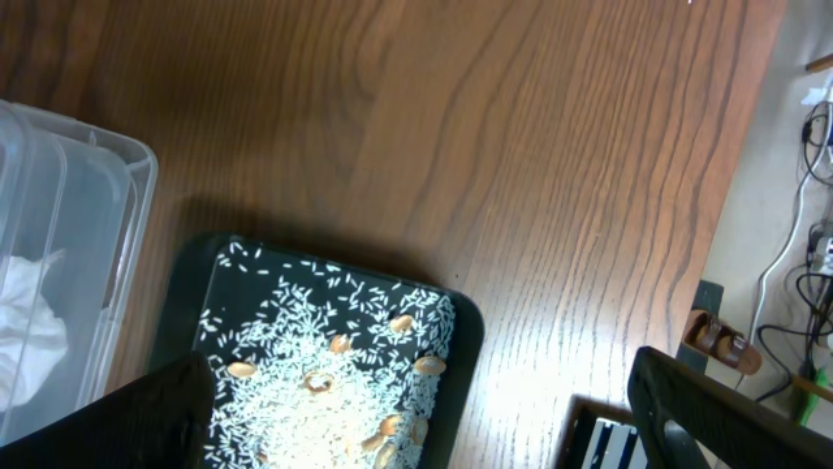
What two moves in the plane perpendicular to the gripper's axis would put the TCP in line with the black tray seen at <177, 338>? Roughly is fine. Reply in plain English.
The alignment correction needed for the black tray seen at <177, 338> in gripper coordinates is 16 cm left and 11 cm down.

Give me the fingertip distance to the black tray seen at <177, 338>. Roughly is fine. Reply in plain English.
The gap between the jaw tips and the black tray seen at <177, 338> is about 24 cm.

